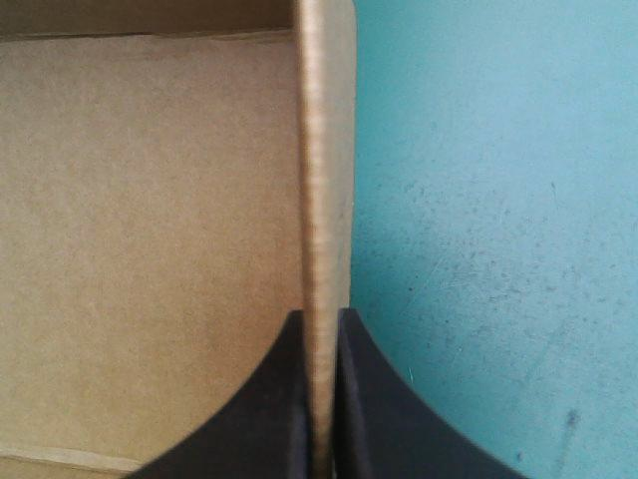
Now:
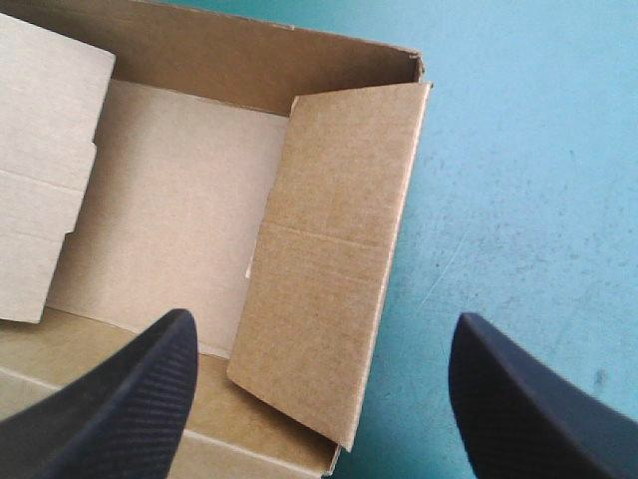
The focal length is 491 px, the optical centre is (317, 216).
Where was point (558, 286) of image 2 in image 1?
[532, 319]
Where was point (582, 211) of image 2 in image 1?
[561, 243]
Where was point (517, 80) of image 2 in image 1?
[501, 113]
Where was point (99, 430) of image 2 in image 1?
on the gripper
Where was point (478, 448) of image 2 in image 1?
on the gripper
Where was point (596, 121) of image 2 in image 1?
[580, 154]
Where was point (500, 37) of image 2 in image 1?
[487, 73]
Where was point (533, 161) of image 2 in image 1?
[513, 191]
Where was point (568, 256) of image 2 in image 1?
[544, 289]
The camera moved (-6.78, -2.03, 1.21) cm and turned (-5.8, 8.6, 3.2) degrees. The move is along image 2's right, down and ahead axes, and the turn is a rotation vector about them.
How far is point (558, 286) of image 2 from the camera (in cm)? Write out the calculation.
Match in image 1: (532, 319)
Lens distortion: small
Corrected for the turn = (532, 319) rotated by (5.8, -8.6, -3.2) degrees = (450, 255)
Disparity in x = 450 − 558 = -108 px
Pixels from centre = 450 − 317 = 133 px
Depth = (focal length × move right − pixels from centre × move ahead) ÷ disparity = (491 × (-6.78) − 133 × 1.21) ÷ (-108) = (-3328.98 − 160.93) ÷ (-108) = -3489.91 ÷ (-108) = 32.3 cm
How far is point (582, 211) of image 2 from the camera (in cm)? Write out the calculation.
Match in image 1: (561, 243)
Lens distortion: small
Corrected for the turn = (561, 243) rotated by (5.8, -8.6, -3.2) degrees = (475, 182)
Disparity in x = 475 − 582 = -107 px
Pixels from centre = 475 − 317 = 158 px
Depth = (focal length × move right − pixels from centre × move ahead) ÷ disparity = (491 × (-6.78) − 158 × 1.21) ÷ (-107) = (-3328.98 − 191.18) ÷ (-107) = -3520.16 ÷ (-107) = 32.9 cm
